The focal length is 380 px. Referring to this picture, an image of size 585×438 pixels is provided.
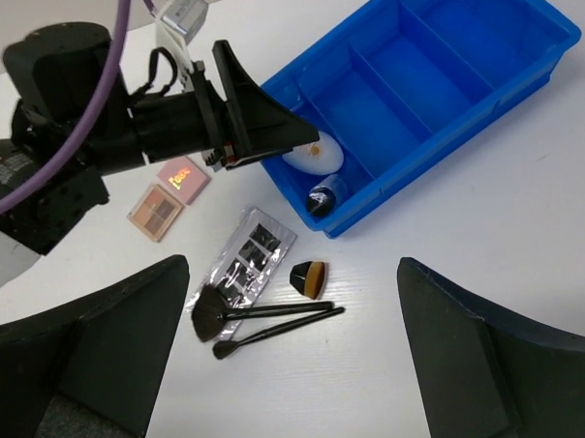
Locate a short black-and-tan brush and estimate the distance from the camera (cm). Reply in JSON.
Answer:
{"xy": [308, 276], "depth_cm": 46.7}

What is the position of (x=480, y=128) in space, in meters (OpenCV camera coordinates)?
(0.227, -0.110, 0.446)

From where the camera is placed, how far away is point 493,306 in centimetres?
9.4

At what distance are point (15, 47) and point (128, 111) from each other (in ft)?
0.27

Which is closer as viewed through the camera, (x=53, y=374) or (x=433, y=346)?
(x=53, y=374)

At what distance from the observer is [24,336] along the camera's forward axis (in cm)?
7.2

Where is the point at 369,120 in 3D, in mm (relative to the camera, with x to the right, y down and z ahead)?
(104, -133, 506)

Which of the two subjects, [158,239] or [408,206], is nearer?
[408,206]

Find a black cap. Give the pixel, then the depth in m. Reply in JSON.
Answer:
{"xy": [323, 197], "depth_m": 0.425}

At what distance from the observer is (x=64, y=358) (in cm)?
7.7

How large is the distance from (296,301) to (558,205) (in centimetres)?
32.9

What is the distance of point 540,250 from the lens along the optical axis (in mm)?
416

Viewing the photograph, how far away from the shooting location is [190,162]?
573mm

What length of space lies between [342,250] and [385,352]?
13.2 cm

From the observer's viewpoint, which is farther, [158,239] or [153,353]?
[158,239]

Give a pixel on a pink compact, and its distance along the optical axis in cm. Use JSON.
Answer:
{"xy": [184, 178], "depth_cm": 57.0}

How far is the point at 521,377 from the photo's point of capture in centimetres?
6.3

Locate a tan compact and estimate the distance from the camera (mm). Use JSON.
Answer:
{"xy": [155, 212], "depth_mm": 576}

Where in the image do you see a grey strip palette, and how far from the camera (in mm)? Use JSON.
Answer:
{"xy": [244, 258], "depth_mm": 521}

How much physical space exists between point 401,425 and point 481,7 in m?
0.52

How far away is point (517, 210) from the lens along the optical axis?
0.43 m

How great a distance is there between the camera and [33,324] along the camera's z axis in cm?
8.3
